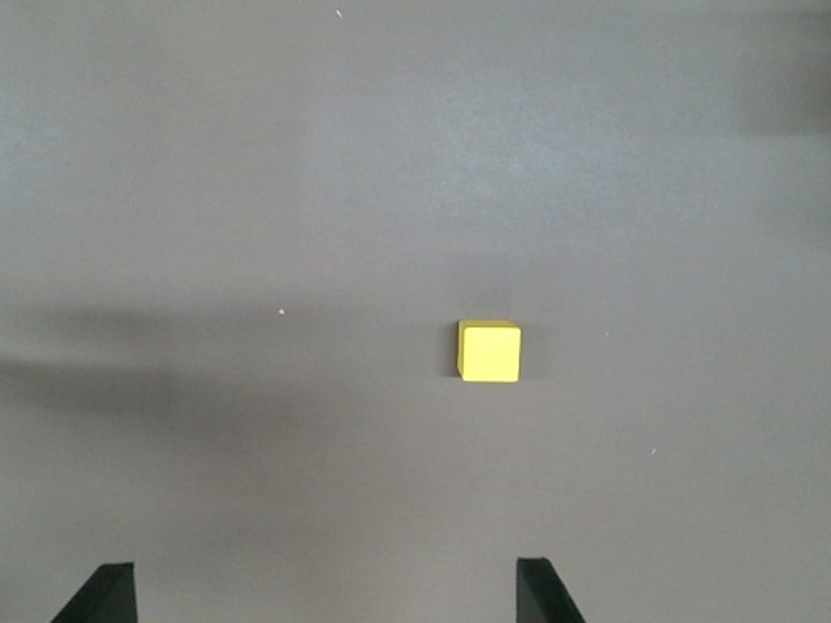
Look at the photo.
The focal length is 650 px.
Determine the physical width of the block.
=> 56mm
